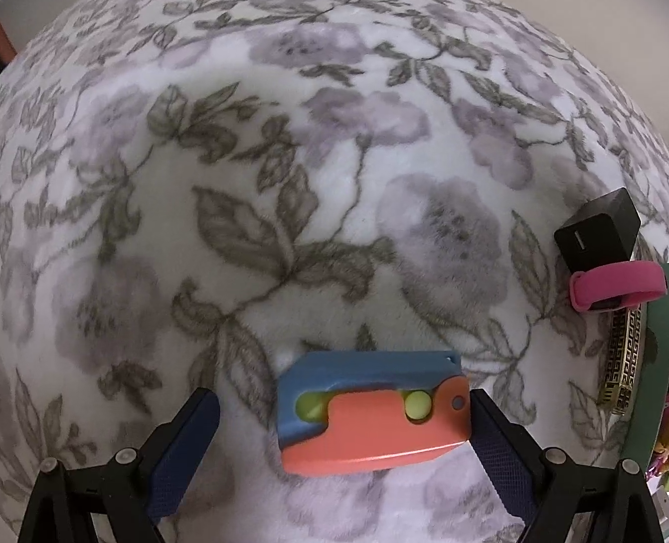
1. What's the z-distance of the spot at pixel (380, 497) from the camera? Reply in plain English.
The camera sees the spot at pixel (380, 497) at a depth of 4.2 inches.
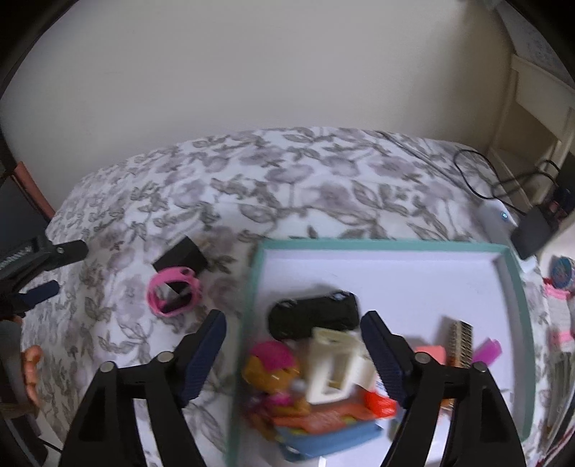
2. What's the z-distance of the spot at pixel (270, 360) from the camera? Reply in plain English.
The camera sees the spot at pixel (270, 360) at a depth of 5.7 inches.
